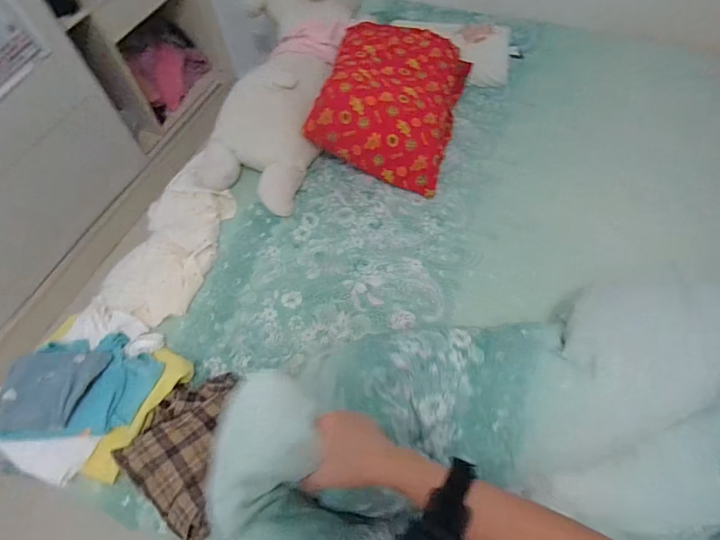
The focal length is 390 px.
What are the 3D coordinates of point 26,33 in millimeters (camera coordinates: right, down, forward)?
(-1017, -719, 1174)

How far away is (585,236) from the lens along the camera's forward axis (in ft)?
3.429

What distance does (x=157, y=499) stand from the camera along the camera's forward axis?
674 millimetres

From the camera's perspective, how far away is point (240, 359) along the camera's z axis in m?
0.880

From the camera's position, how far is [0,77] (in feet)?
3.785

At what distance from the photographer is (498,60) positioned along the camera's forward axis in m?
1.337

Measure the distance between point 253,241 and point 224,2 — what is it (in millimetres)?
1438

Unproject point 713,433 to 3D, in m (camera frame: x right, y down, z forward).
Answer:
(0.636, 0.295, 0.694)

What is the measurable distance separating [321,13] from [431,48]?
42.0 cm

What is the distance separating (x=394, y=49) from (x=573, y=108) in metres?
0.632

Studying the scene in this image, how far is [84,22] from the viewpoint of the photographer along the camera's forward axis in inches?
52.82

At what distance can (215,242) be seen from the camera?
1023mm

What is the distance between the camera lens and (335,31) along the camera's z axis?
129.3 centimetres

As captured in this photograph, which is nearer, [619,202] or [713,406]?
[713,406]

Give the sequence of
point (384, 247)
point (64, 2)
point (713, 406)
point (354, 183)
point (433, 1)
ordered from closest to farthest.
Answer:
point (713, 406)
point (384, 247)
point (354, 183)
point (64, 2)
point (433, 1)

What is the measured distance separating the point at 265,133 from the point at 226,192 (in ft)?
0.677

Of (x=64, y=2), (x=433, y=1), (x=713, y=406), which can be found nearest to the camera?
(x=713, y=406)

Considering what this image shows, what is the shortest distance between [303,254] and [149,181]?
1159 millimetres

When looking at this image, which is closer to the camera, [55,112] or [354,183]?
[354,183]

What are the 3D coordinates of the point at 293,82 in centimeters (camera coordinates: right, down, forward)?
(-19.6, -55.6, 114.2)

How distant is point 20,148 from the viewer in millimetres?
1271

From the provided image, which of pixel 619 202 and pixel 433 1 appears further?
pixel 433 1

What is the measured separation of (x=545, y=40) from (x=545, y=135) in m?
0.399
